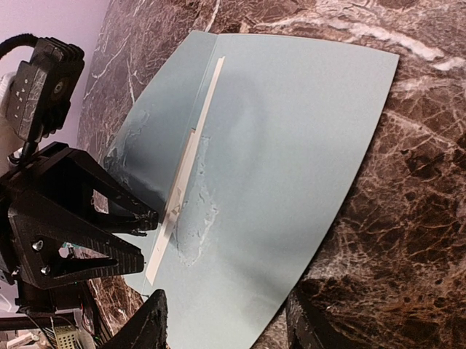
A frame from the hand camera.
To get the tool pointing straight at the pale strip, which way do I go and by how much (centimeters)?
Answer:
The sideways and vertical offset from the gripper's axis to the pale strip is 2.9 cm left and 1.5 cm up.
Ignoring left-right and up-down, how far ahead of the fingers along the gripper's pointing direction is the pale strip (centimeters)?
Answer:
Depth-wise, along the approach, the pale strip lies in front of the fingers by 7.5 cm.
